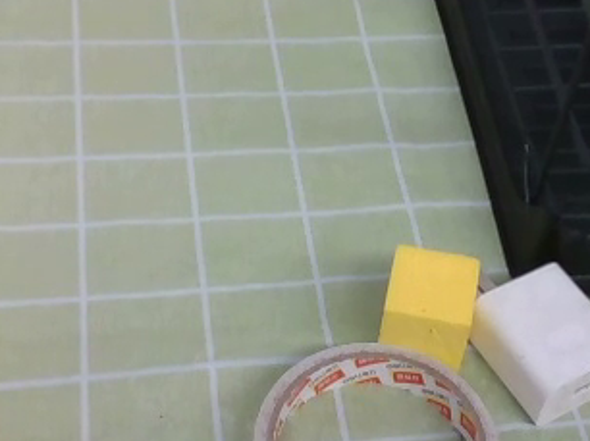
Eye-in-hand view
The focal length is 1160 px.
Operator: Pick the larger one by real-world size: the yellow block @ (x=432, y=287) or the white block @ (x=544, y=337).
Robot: the white block
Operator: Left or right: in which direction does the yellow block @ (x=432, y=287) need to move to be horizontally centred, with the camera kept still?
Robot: left
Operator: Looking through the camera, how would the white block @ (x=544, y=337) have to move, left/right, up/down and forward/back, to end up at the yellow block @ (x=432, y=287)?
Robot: 4.6 cm left, 2.0 cm up, 0.0 cm back
